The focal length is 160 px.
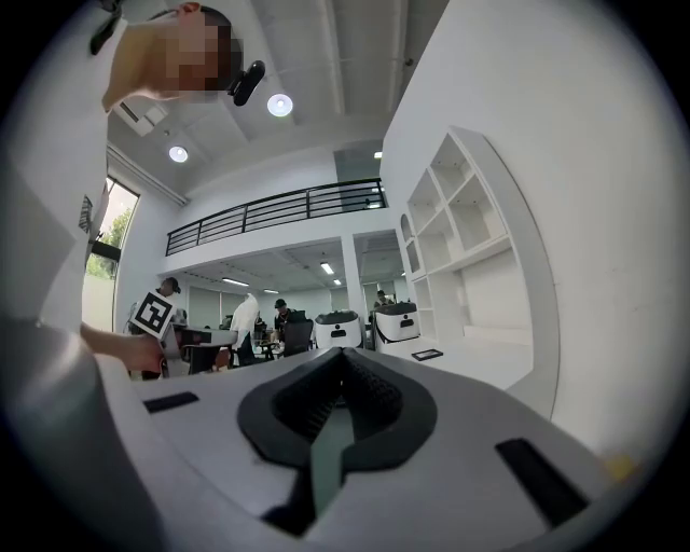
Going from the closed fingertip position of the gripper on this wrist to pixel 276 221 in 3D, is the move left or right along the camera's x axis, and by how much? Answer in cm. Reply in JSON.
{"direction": "left", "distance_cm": 139.1}

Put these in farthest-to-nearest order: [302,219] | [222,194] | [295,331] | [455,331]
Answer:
[222,194]
[302,219]
[295,331]
[455,331]

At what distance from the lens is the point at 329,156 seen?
3.46m

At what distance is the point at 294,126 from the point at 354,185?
8.977ft

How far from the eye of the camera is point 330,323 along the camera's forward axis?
1707 millimetres

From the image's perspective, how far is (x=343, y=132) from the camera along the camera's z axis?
337.1 centimetres

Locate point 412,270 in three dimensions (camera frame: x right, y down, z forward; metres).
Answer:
(0.578, 0.009, 1.317)

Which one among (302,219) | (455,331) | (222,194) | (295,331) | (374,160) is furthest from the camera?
(374,160)

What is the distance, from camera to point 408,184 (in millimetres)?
1795

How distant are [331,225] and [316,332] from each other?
1.81m

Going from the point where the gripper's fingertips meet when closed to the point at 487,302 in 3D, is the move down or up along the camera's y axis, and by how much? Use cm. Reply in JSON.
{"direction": "down", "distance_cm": 16.1}

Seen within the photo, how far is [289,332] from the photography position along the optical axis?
2169 millimetres

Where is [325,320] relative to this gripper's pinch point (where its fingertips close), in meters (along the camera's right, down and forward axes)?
(-0.211, 0.523, 1.633)

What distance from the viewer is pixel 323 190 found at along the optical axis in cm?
318.4

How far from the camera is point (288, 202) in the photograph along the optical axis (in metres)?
3.15

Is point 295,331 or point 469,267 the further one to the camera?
point 295,331

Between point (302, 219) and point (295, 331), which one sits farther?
point (302, 219)

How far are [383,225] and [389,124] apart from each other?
3209 mm

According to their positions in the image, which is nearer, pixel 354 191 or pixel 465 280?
pixel 465 280

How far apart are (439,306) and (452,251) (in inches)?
17.09

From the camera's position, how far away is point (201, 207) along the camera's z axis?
341.5 cm

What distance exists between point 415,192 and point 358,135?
138.49 inches

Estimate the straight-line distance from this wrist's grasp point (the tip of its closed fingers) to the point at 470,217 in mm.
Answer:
1026

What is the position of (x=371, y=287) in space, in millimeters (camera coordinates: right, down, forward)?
(1019, 698, 6070)

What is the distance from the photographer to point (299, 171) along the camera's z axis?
3394mm

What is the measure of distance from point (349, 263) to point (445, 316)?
177.8 centimetres

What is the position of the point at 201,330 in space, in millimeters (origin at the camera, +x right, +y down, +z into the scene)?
(-245, 105, 212)
